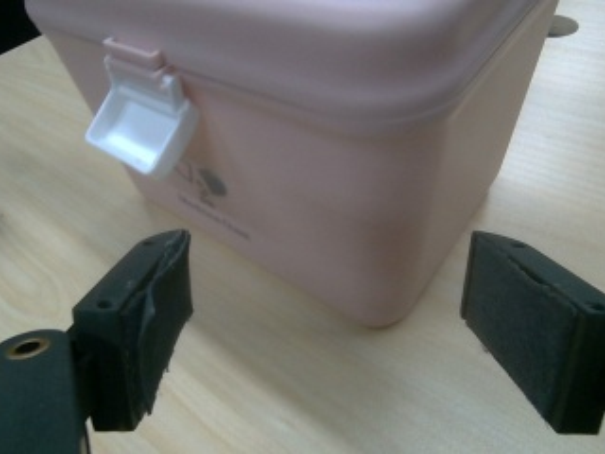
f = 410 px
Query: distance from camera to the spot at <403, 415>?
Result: 18.0 centimetres.
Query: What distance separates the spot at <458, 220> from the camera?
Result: 21.3 centimetres.
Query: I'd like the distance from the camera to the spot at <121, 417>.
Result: 6.8 centimetres.
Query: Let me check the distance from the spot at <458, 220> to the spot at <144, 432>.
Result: 18.4 centimetres.
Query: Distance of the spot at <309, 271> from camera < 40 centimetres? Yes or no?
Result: Yes.
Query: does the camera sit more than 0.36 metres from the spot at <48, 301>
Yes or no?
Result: No.
